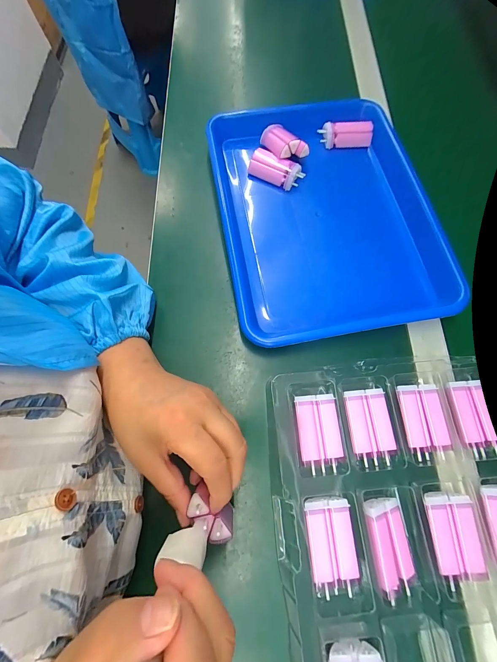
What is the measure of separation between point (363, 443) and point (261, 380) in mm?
114

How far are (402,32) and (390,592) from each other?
1267 mm

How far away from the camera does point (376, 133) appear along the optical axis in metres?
0.398

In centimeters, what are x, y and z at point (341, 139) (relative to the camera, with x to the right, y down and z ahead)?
(13.1, -27.1, 39.4)

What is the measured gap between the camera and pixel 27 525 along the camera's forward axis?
0.497 ft

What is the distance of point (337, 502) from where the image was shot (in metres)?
0.245

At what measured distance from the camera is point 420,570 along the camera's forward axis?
0.241 metres

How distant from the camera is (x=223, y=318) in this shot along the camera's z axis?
0.319 metres

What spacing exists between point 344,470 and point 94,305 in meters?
0.266

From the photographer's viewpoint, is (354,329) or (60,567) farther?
(354,329)

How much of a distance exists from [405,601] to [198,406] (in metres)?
0.232

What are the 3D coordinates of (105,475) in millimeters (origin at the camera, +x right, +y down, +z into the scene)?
(-109, 110, 211)

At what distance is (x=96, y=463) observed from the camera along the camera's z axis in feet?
0.684

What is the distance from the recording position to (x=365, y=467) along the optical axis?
25.6 centimetres

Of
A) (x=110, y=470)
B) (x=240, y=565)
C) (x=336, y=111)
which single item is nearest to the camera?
(x=110, y=470)

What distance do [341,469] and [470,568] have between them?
0.420 feet

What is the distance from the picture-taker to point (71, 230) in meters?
0.299

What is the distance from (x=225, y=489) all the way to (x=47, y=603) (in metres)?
0.108

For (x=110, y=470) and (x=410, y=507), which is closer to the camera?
(x=110, y=470)

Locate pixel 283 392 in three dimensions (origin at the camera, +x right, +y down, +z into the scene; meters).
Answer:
(0.034, 0.060, 0.270)

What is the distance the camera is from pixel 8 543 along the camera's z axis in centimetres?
14.5

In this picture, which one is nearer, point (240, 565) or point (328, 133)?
point (240, 565)

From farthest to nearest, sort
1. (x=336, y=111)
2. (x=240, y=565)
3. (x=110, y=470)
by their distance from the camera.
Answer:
(x=336, y=111) > (x=240, y=565) > (x=110, y=470)
